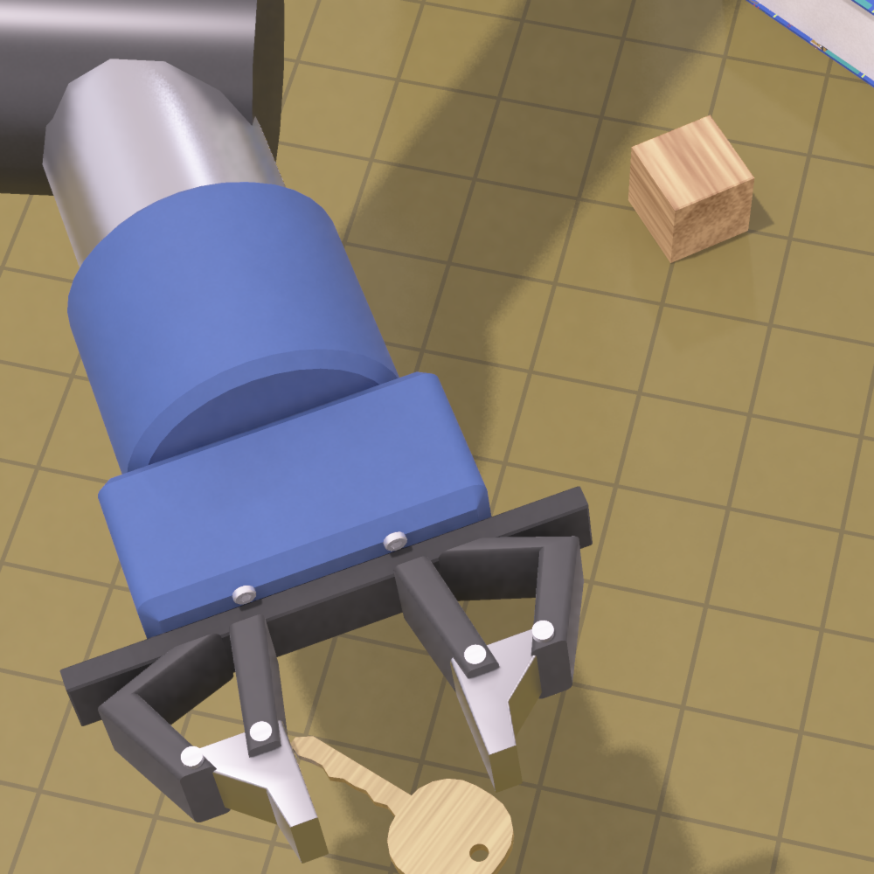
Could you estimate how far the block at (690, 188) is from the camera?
Roughly 0.885 metres.
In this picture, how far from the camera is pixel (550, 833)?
Approximately 0.801 metres.
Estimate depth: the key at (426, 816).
Roughly 0.606 metres from the viewpoint.
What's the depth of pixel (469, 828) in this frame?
Roughly 0.603 metres.
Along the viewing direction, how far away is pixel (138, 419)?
0.644 metres.
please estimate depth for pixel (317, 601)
It's 0.629 metres away.
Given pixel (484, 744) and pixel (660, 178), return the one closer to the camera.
Pixel (484, 744) is in front.
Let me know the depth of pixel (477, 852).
Maybe 0.798 metres.
